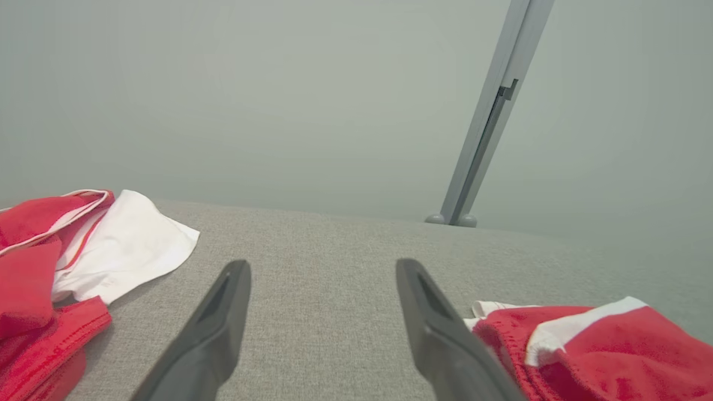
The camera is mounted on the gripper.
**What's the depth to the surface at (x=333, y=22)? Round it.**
0.59 m

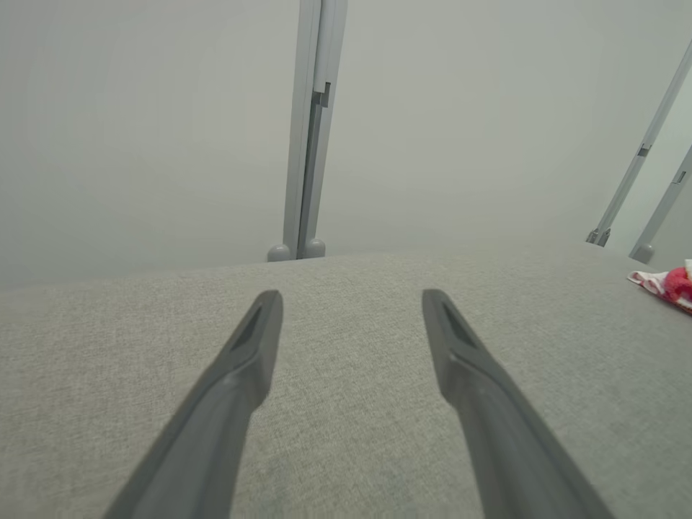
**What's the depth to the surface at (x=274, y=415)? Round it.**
0.16 m

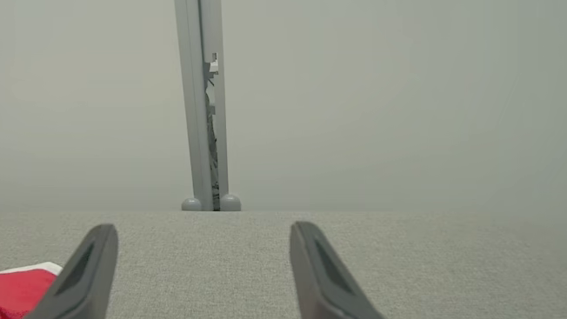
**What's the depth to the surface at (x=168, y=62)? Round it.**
0.71 m

